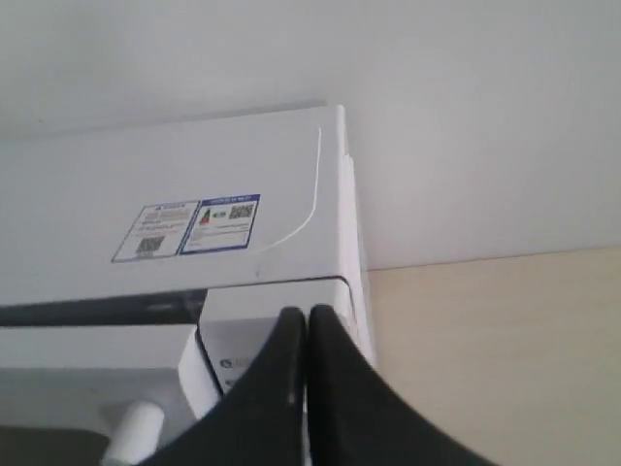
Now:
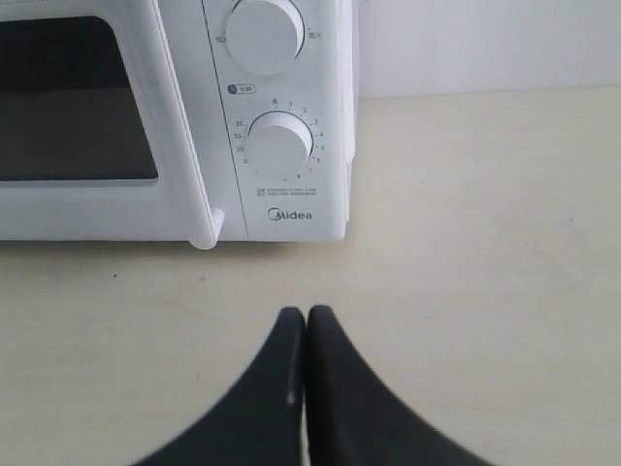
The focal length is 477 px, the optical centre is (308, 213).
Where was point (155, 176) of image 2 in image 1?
out of view
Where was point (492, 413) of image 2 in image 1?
out of view
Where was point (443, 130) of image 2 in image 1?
[459, 325]
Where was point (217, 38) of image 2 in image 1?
hidden
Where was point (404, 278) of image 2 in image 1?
out of view
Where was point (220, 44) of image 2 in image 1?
hidden
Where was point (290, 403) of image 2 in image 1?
on the gripper
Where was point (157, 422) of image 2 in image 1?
out of view
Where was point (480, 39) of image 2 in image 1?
[484, 221]
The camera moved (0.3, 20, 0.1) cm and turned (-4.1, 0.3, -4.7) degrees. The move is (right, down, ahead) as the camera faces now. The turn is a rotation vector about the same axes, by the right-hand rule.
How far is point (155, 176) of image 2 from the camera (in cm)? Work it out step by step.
Match in image 1: out of view, so can't triangulate
Depth by eye ≈ 38.2 cm
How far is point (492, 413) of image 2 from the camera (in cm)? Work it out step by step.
Match in image 1: out of view, so can't triangulate
Depth by eye ≈ 27.9 cm
